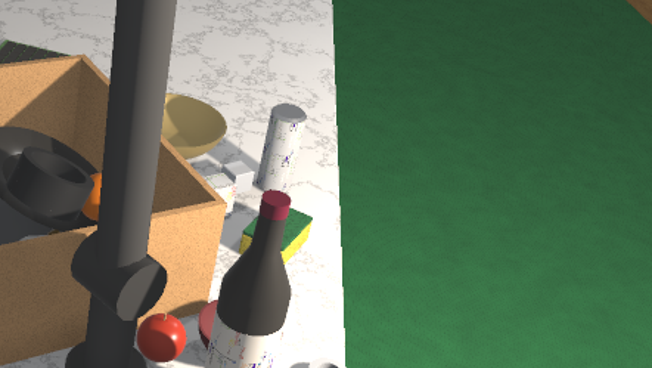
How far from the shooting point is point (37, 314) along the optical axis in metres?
1.25

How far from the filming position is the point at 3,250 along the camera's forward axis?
3.837ft

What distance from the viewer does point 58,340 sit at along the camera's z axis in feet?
4.25

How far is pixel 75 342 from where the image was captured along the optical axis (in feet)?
4.31

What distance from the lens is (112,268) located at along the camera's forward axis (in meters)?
1.15

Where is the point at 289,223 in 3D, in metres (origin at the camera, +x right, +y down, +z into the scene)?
(-0.051, 0.056, 1.564)

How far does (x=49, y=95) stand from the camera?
1.58 m

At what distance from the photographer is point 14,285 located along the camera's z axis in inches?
47.48

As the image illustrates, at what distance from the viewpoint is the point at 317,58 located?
84.00 inches

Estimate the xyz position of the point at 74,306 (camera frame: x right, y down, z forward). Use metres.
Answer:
(-0.294, 0.144, 1.280)

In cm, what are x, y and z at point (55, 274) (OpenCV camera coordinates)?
(-30.6, 10.2, 123.3)

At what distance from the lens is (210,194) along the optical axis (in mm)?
1348

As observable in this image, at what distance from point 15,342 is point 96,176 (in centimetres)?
25.1
